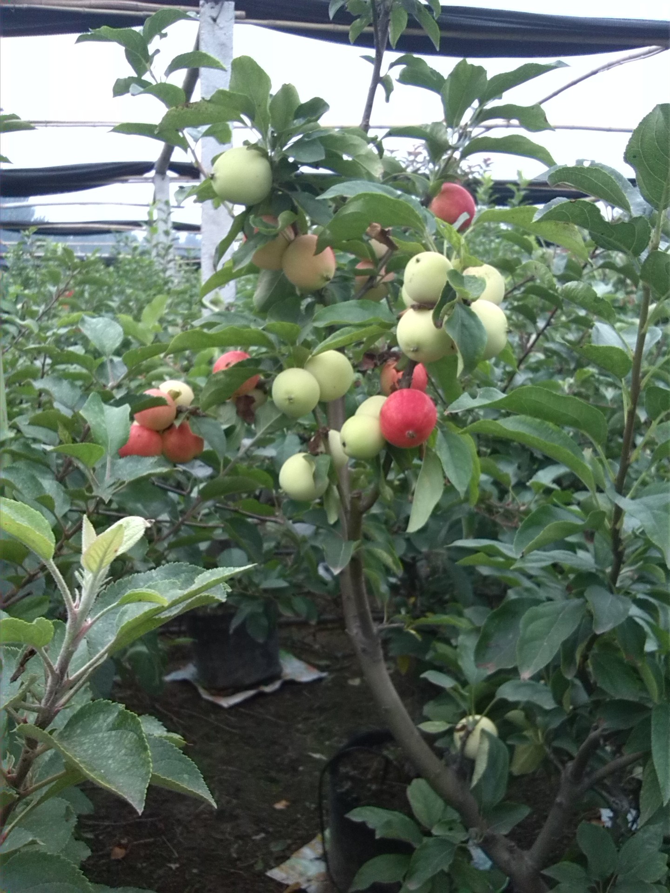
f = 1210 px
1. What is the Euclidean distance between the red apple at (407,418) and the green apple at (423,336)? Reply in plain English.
Straight-line distance, the red apple at (407,418) to the green apple at (423,336): 0.071 meters.
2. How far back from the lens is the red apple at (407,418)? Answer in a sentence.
The depth of the red apple at (407,418) is 0.994 meters.
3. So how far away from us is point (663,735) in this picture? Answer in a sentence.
The distance between the lens and point (663,735) is 0.992 meters.
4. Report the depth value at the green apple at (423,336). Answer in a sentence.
Along the camera's viewing axis, the green apple at (423,336) is 0.966 meters out.
